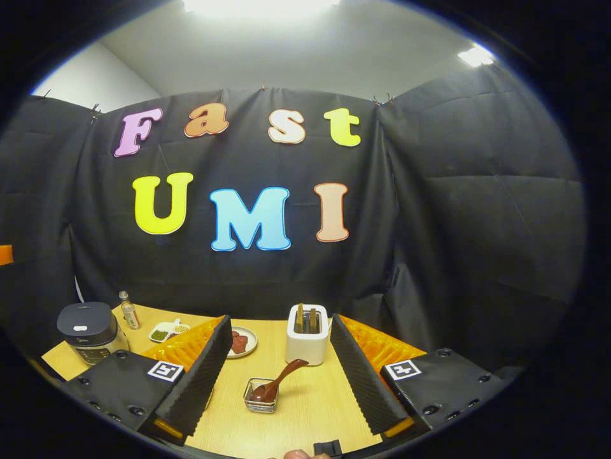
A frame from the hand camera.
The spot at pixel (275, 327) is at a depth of 740 millimetres.
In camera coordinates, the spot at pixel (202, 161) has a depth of 793 millimetres.
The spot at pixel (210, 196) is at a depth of 803 millimetres.
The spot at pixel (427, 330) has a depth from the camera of 668 millimetres.
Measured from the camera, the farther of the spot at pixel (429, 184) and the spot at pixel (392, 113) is the spot at pixel (392, 113).
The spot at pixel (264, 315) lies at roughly 889 millimetres from the camera.
